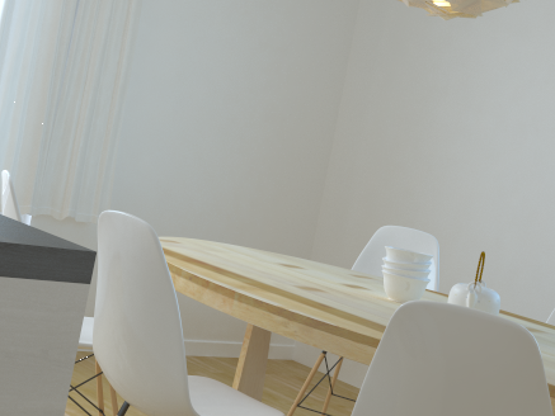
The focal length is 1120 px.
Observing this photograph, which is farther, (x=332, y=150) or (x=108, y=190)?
(x=332, y=150)

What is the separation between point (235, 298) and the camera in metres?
2.99

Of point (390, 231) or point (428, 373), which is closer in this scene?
point (428, 373)

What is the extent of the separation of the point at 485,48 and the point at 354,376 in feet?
5.86

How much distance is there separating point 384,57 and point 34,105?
1.95m

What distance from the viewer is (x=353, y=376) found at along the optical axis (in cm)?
584

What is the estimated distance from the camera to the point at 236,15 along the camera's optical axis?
5.62 metres

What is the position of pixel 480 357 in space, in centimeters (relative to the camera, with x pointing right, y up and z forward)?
(36, -26, 203)

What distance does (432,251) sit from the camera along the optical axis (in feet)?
14.7

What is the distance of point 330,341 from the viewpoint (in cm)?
273

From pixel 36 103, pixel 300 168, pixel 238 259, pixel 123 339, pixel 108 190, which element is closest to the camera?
pixel 123 339

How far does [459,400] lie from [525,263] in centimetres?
312

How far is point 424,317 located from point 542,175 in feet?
10.3

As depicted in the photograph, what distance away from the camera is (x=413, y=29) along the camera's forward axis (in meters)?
5.77

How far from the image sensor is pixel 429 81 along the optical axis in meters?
5.65

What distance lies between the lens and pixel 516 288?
5.10m

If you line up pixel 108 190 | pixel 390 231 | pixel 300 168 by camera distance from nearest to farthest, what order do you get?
pixel 390 231
pixel 108 190
pixel 300 168

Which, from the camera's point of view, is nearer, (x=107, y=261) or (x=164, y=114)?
(x=107, y=261)

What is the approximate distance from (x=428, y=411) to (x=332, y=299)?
1.11 metres

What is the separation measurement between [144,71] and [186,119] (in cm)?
35

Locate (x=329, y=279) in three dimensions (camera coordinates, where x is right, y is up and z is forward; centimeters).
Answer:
(17, -23, 370)

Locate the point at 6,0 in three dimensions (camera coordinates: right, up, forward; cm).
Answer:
(-116, 89, 477)

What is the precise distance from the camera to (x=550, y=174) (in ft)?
16.5
